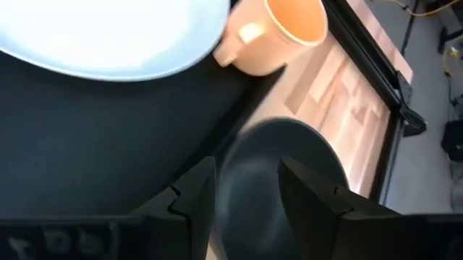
Prompt: I need the offset from my fingertips to the dark bowl at [253, 232] along my own left/right, up/down and forward/back axes.
Response: right by 12mm, down by 114mm, forward by 80mm

